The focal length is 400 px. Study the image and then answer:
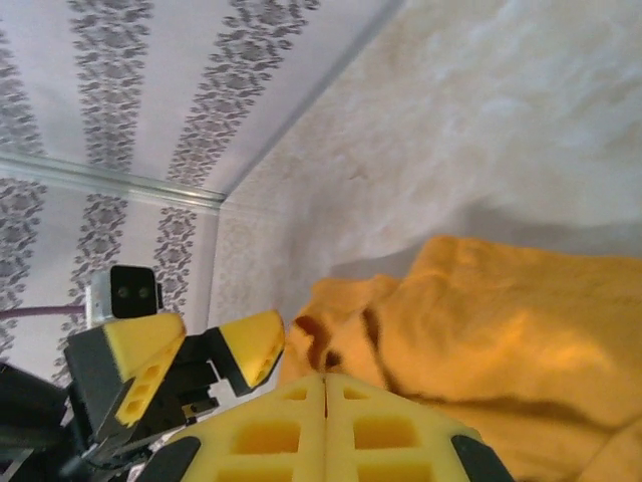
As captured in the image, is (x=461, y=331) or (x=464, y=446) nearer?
(x=464, y=446)

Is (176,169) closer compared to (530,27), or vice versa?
(530,27)

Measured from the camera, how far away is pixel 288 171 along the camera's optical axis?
1.499 ft

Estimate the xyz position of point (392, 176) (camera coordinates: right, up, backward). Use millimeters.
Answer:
(49, 47, -270)

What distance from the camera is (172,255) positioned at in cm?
79.0

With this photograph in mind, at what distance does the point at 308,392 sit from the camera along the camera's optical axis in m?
0.080

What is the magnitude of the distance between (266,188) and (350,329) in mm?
354

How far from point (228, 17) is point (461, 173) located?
28.7cm

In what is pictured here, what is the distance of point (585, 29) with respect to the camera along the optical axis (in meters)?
0.162

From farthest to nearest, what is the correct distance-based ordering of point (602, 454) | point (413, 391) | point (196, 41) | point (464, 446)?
1. point (196, 41)
2. point (413, 391)
3. point (602, 454)
4. point (464, 446)

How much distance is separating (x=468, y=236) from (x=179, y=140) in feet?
1.734

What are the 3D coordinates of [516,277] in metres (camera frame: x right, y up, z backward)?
(0.075, -0.012, -0.151)

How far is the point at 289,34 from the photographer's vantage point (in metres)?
0.386

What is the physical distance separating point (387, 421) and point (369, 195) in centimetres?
23.5

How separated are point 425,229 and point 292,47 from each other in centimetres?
27.2

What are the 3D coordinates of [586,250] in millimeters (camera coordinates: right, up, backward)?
(101, -2, -149)

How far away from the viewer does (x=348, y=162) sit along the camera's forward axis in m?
0.330

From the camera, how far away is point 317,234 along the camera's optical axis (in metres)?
0.364

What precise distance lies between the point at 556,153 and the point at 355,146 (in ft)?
0.584

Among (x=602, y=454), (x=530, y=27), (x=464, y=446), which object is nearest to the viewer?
(x=464, y=446)

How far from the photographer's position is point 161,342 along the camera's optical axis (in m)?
0.211

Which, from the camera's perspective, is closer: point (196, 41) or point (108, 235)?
point (196, 41)

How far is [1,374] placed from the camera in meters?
0.268
